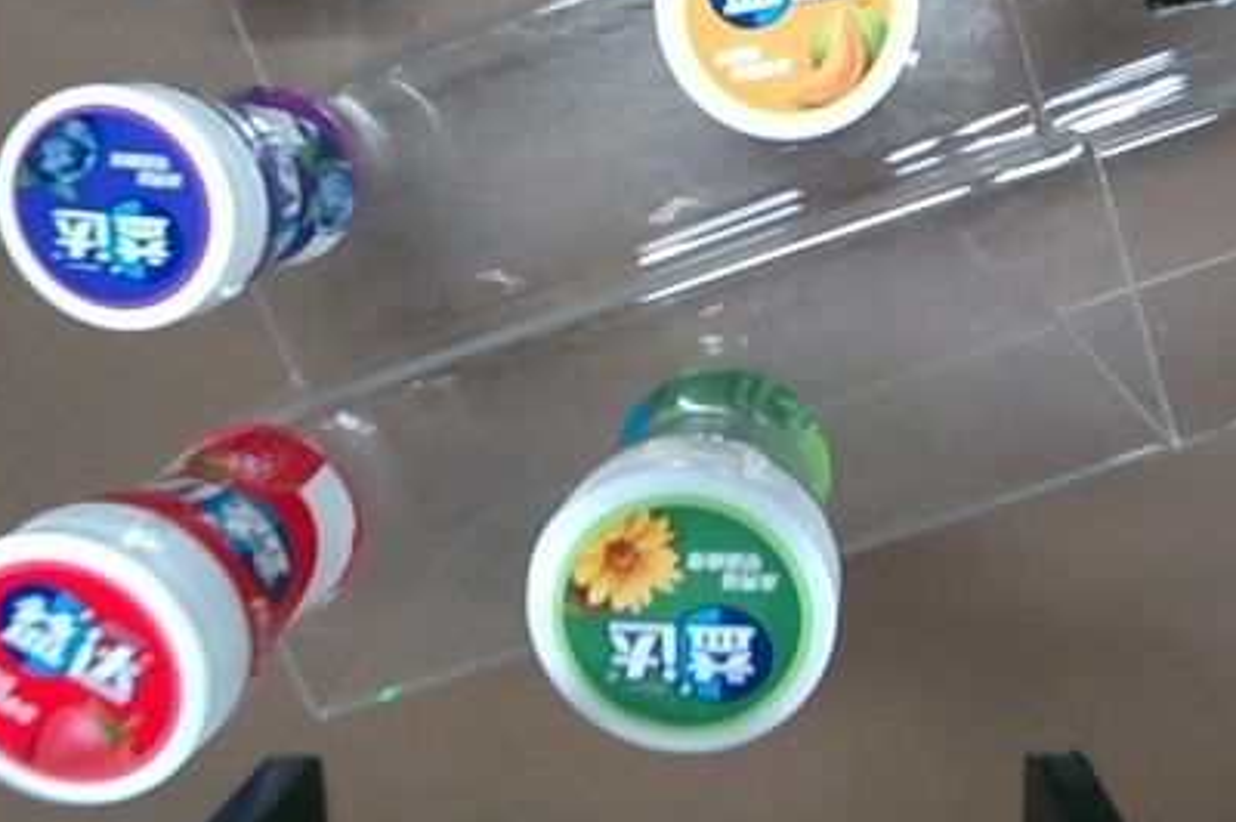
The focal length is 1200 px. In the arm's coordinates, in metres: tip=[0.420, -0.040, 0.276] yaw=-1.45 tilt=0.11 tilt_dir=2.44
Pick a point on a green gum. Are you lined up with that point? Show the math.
Green gum: at (687, 582)
Where the gripper would land: (731, 600)
Gap right in the image ≈ -0.008 m
Gap up in the image ≈ 0.004 m
Image right, in the arm's axes = (cos(yaw), sin(yaw)) = (cos(-1.45), sin(-1.45)) = (0.121, -0.993)
Image up, in the arm's axes = (-sin(yaw), cos(yaw)) = (0.993, 0.121)
Move = gap right × image right + gap up × image up = -0.008 × (0.121, -0.993) + 0.004 × (0.993, 0.121) = (0.003, 0.008) m
New position = tip + move = (0.420, -0.040) + (0.003, 0.008) = (0.423, -0.032) m
Distance to move = √(0.003² + 0.008²) = 0.009 m
Lined up (within 0.02 m)? 0.009 < 0.02, so yes
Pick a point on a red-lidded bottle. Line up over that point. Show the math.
Red-lidded bottle: at (94, 644)
Where the gripper would land: (731, 600)
Gap right in the image ≈ -0.118 m
Gap up in the image ≈ -0.009 m
Image right, in the arm's axes = (cos(yaw), sin(yaw)) = (cos(-1.45), sin(-1.45)) = (0.121, -0.993)
Image up, in the arm's axes = (-sin(yaw), cos(yaw)) = (0.993, 0.121)
Move = gap right × image right + gap up × image up = -0.118 × (0.121, -0.993) + (-0.009) × (0.993, 0.121) = (-0.023, 0.116) m
New position = tip + move = (0.420, -0.040) + (-0.023, 0.116) = (0.397, 0.076) m
Distance to move = √((-0.023)² + 0.116²) = 0.118 m
Lined up already (within 0.02 m)? 0.118 ≥ 0.02, so no
